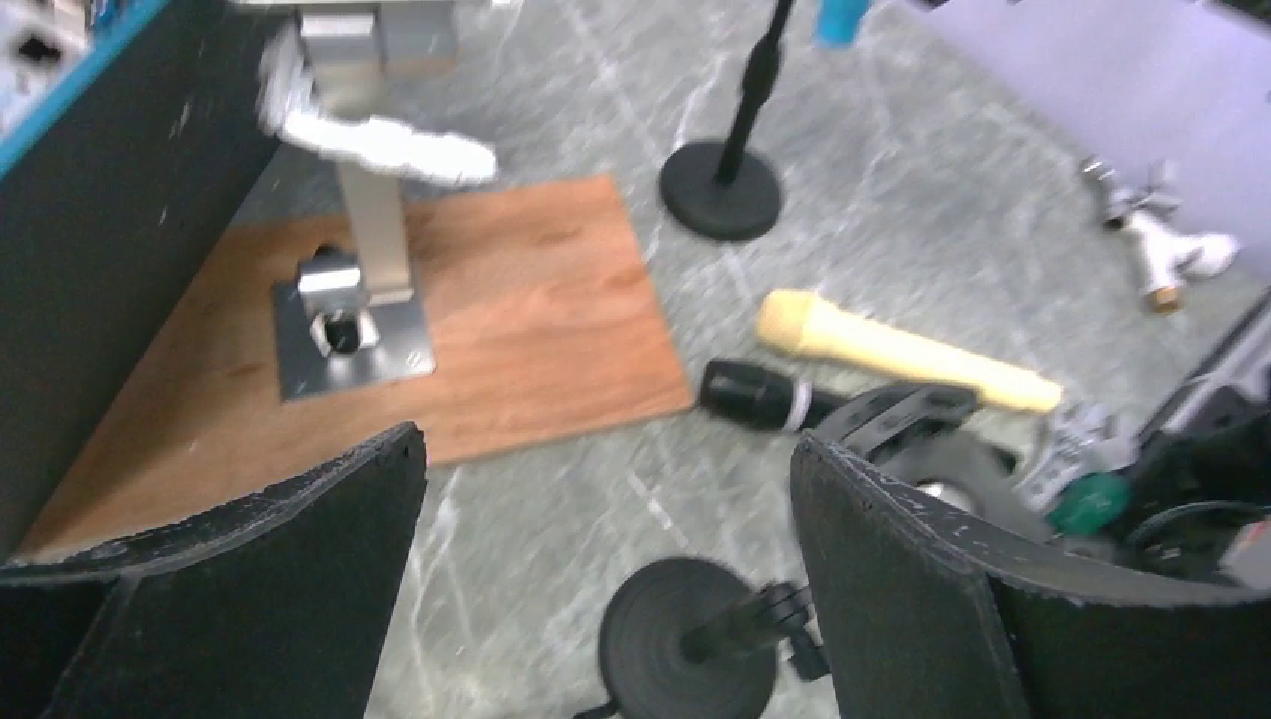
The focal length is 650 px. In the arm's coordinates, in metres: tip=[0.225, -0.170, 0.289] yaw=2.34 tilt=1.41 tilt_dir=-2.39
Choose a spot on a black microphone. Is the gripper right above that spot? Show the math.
Black microphone: at (753, 396)
Spot straight below the gripper: (567, 620)
Error right in the picture ≈ 0.116 m
Error up in the picture ≈ 0.141 m
Picture right, in the arm's axes = (cos(yaw), sin(yaw)) = (cos(2.34), sin(2.34)) = (-0.696, 0.718)
Picture up, in the arm's axes = (-sin(yaw), cos(yaw)) = (-0.718, -0.696)
Move = error right × picture right + error up × picture up = 0.116 × (-0.696, 0.718) + 0.141 × (-0.718, -0.696) = (-0.182, -0.015) m
Goal = tip + move = (0.225, -0.170) + (-0.182, -0.015) = (0.043, -0.185) m
Distance to move = √((-0.182)² + (-0.015)²) = 0.183 m
Lined up (within 0.02 m)? 0.183 ≥ 0.02, so no
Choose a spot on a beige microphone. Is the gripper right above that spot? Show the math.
Beige microphone: at (805, 328)
Spot straight below the gripper: (567, 620)
Error right in the picture ≈ 0.157 m
Error up in the picture ≈ 0.195 m
Picture right, in the arm's axes = (cos(yaw), sin(yaw)) = (cos(2.34), sin(2.34)) = (-0.696, 0.718)
Picture up, in the arm's axes = (-sin(yaw), cos(yaw)) = (-0.718, -0.696)
Move = error right × picture right + error up × picture up = 0.157 × (-0.696, 0.718) + 0.195 × (-0.718, -0.696) = (-0.249, -0.023) m
Goal = tip + move = (0.225, -0.170) + (-0.249, -0.023) = (-0.024, -0.193) m
Distance to move = √((-0.249)² + (-0.023)²) = 0.250 m
Lined up (within 0.02 m)? 0.250 ≥ 0.02, so no
